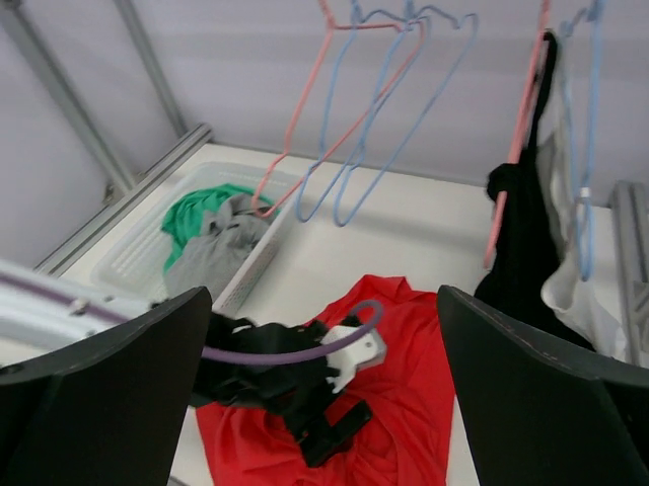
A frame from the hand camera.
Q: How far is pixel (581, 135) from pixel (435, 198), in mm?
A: approximately 279 mm
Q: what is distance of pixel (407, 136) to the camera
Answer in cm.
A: approximately 84.1 cm
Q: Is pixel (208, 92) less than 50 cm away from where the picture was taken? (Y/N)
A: N
